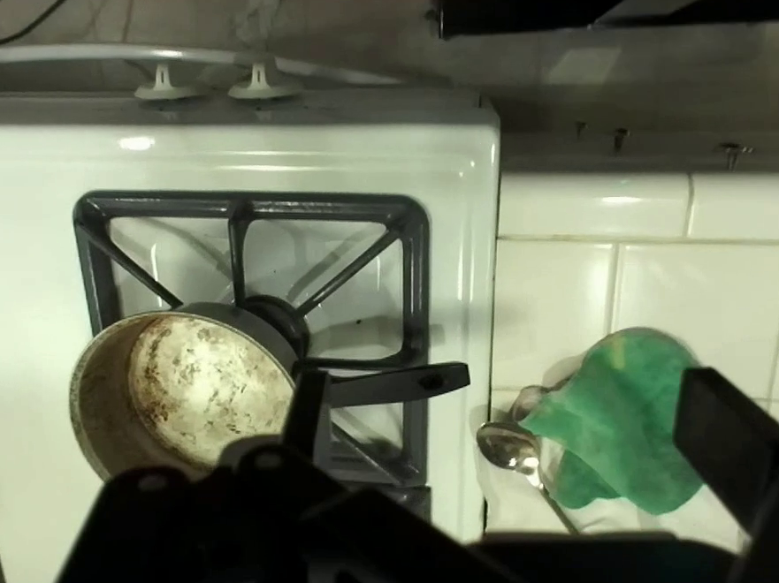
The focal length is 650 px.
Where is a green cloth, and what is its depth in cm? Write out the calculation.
Position in the image: (625, 421)
Endpoints: (608, 334), (612, 497)
Apparent size = sqrt((612 - 608)^2 + (497 - 334)^2) = 163 px
Physical size ≈ 11.6 cm
Depth = focal length * physical size / apparent size = 650 * 11.6 / 163 = 46.3 cm
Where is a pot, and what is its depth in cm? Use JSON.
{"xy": [195, 377], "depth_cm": 50.7}
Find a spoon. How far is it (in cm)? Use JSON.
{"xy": [509, 446], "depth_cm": 49.0}
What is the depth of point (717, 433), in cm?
14.1
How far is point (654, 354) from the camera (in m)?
0.469
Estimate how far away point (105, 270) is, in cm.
51.5
